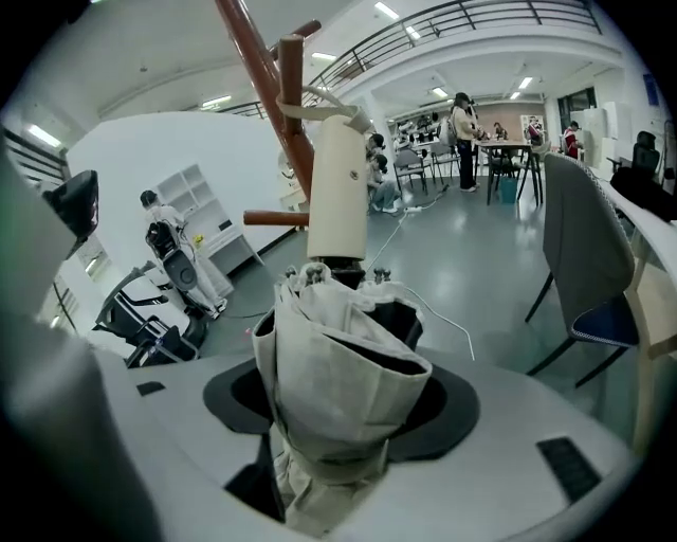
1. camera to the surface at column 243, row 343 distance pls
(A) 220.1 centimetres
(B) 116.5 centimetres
(B) 116.5 centimetres
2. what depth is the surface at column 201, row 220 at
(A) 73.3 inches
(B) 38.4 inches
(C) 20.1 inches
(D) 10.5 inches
(A) 73.3 inches
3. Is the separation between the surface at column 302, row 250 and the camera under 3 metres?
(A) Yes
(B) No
(A) Yes
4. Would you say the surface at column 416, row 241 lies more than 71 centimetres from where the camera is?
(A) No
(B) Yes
(B) Yes
